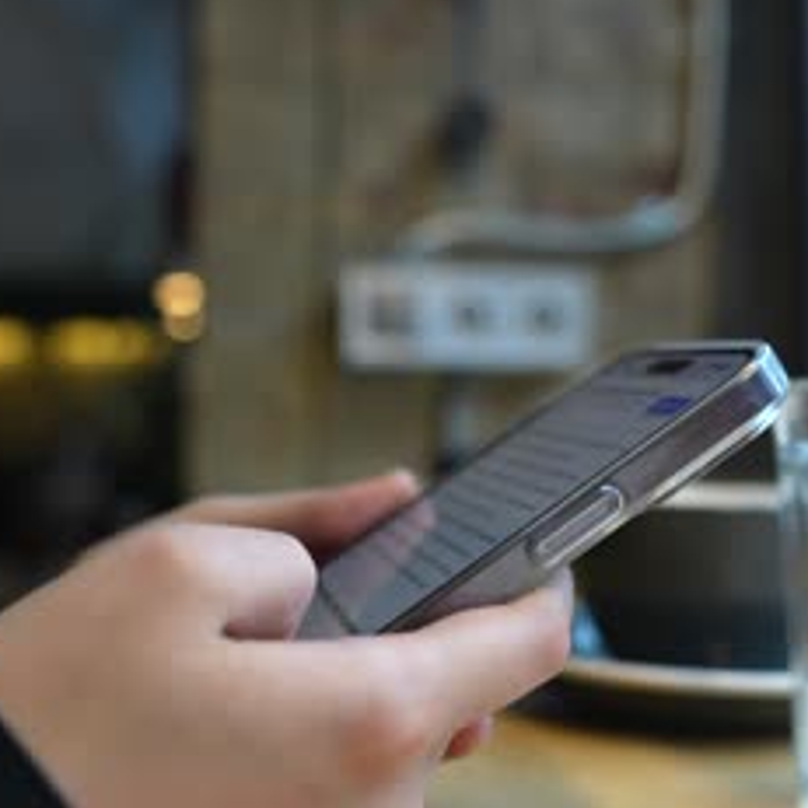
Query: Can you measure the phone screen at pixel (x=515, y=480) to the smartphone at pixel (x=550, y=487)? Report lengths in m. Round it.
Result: 0.03 m
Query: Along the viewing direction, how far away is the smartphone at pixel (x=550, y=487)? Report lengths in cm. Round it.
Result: 32 cm
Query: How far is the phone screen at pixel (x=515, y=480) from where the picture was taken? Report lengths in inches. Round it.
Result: 14 in
